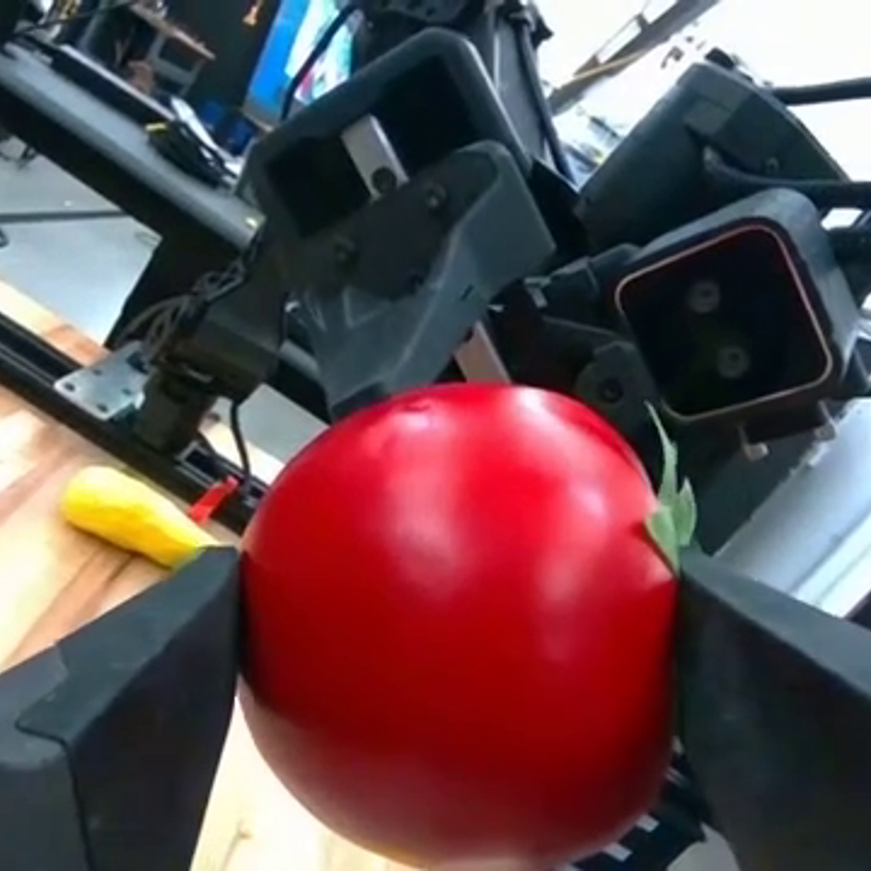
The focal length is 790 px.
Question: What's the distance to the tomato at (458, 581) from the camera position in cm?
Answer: Roughly 8.7 cm

